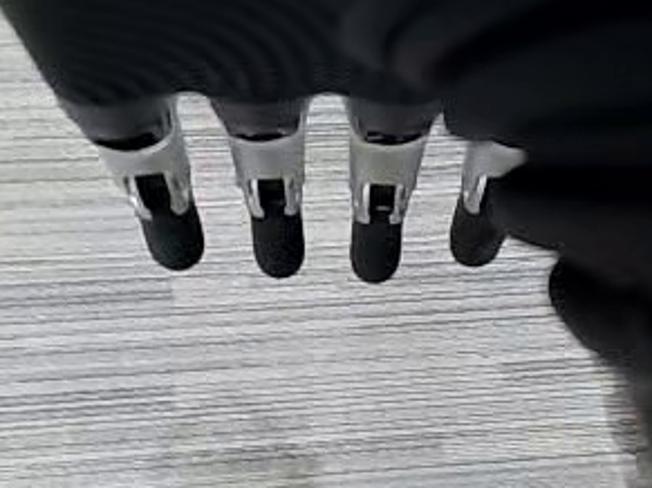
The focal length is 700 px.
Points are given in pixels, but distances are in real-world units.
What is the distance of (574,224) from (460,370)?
60.0 centimetres

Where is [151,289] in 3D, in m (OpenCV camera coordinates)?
(-0.170, 0.047, 0.690)

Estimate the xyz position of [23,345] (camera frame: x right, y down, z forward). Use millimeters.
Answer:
(-281, 97, 659)

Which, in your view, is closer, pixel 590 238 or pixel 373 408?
pixel 590 238

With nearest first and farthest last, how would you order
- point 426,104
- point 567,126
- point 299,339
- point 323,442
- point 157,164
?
1. point 567,126
2. point 426,104
3. point 157,164
4. point 323,442
5. point 299,339

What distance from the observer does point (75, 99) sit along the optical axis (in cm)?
9.1

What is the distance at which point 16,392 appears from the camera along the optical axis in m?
0.63

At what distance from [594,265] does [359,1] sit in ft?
0.11

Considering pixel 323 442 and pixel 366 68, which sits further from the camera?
pixel 323 442

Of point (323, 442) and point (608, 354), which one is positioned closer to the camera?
point (608, 354)

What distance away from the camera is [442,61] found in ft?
0.21

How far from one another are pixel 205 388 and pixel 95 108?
1.868 ft

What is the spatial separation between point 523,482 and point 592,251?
1.911 feet

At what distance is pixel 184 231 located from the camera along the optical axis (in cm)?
18.9

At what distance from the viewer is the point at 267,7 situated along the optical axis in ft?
0.23

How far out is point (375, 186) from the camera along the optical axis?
5.63 inches

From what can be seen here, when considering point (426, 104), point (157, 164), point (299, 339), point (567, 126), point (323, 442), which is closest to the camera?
point (567, 126)

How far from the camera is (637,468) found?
59.5cm

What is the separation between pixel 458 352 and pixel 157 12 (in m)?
0.61

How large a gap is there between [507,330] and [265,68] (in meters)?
0.63

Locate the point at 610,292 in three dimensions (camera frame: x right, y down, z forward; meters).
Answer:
(0.028, 0.005, 0.067)

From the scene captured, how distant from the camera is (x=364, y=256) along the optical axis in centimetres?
17.5

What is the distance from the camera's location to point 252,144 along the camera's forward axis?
0.14m
